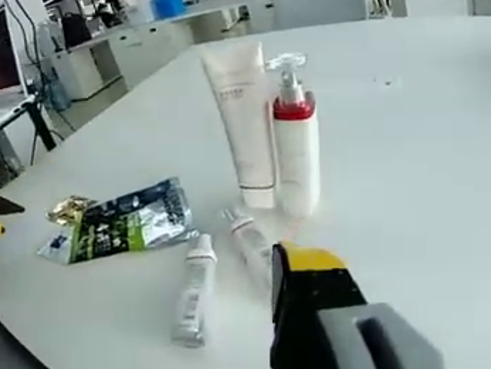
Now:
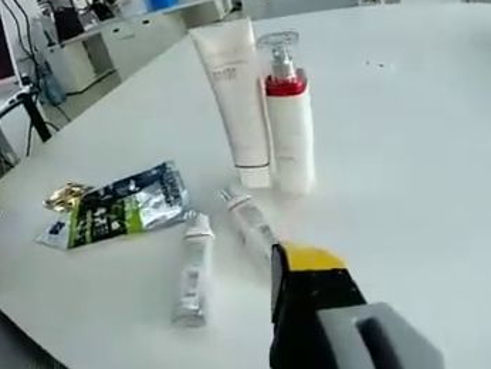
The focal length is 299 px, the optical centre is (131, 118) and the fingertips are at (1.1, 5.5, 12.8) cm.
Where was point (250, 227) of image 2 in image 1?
[252, 250]
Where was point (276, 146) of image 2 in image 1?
[281, 169]
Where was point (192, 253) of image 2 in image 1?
[193, 274]
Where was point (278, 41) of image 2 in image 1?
[287, 64]
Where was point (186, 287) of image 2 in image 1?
[186, 309]
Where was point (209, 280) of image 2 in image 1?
[209, 301]
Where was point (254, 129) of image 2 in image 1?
[260, 151]
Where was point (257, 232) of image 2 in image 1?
[259, 256]
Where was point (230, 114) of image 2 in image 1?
[236, 134]
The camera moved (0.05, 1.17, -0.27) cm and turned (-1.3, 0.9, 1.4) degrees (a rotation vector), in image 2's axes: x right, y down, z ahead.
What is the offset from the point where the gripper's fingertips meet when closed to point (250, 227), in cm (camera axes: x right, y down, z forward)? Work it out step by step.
Same point in image 1: (252, 250)
Lens distortion: too large to triangulate
Estimated depth ≈ 23.4 cm
Right of the camera ≈ 10.4 cm
Down from the camera ≈ 9.5 cm
Offset = (right, down, depth) - fingertips = (10.4, 9.5, 23.4) - (1.1, 5.5, 12.8) = (9.3, 4.0, 10.6) cm
Between the fingers? no
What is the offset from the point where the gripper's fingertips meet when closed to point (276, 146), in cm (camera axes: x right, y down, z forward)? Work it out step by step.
Same point in image 1: (281, 169)
Lens distortion: too large to triangulate
Estimated depth ≈ 26.7 cm
Right of the camera ≈ 14.2 cm
Down from the camera ≈ 2.7 cm
Offset = (right, down, depth) - fingertips = (14.2, 2.7, 26.7) - (1.1, 5.5, 12.8) = (13.1, -2.8, 13.9) cm
Between the fingers? no
